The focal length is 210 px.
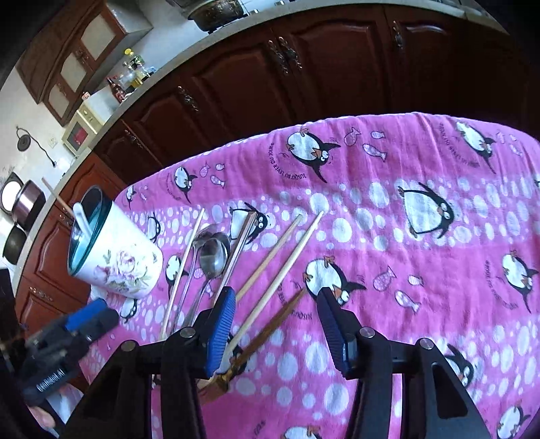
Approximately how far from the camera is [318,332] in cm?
14.5

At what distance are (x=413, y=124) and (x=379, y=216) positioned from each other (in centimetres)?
10.5

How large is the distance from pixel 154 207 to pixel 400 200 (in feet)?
1.173

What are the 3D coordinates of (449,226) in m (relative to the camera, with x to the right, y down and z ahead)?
(0.156, -0.012, 0.134)

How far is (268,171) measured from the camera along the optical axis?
222 mm

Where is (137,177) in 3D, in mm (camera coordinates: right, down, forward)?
(-831, -383, 1047)

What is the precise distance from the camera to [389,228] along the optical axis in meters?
0.161

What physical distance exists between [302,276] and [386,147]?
0.146 m

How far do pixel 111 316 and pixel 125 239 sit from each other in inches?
4.33

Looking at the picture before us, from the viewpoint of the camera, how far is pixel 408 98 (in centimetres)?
53.1

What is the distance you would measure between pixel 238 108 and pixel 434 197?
0.792 meters

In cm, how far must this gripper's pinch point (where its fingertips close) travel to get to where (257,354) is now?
6.4

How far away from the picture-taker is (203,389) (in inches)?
5.86

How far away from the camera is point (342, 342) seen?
72 mm

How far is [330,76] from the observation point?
0.546 m

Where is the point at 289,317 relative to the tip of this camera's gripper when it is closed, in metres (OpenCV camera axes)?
(0.013, 0.027, 0.032)

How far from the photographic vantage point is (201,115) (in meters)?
0.731

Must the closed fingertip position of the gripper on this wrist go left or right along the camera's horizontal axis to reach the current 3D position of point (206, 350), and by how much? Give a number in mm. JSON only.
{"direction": "left", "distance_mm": 27}

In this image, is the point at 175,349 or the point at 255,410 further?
the point at 255,410

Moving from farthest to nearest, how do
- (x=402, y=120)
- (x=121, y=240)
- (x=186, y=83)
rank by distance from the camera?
(x=186, y=83) > (x=121, y=240) > (x=402, y=120)

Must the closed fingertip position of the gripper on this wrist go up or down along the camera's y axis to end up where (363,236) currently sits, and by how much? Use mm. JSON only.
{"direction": "up", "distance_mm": 40}

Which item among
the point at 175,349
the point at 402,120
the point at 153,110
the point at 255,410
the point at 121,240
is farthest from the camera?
the point at 153,110

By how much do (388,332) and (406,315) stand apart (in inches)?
0.74

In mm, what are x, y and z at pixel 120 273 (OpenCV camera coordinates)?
(-185, 40, 204)

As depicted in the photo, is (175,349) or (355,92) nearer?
(175,349)

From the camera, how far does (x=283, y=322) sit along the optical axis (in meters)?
0.160

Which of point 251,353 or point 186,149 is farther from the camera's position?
point 186,149
